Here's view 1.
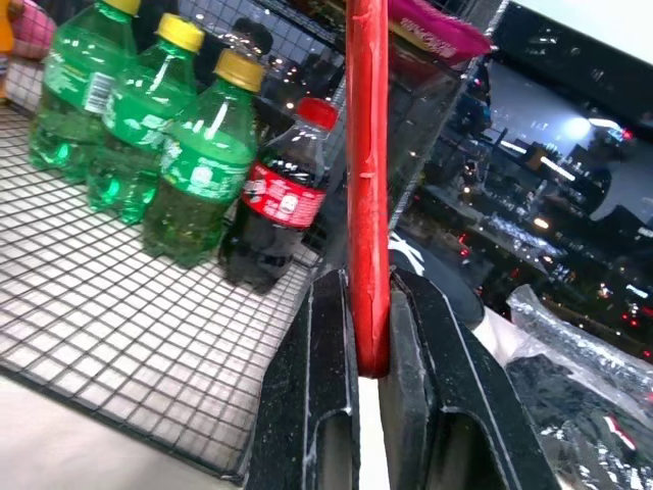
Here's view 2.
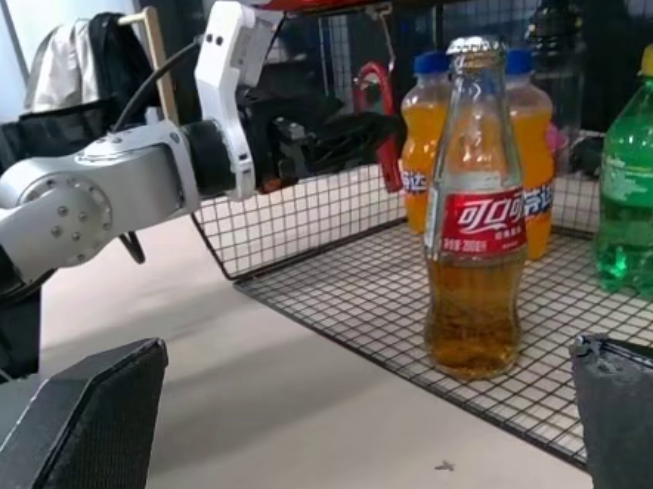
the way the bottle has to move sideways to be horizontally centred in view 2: left.
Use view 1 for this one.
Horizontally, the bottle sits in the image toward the left.
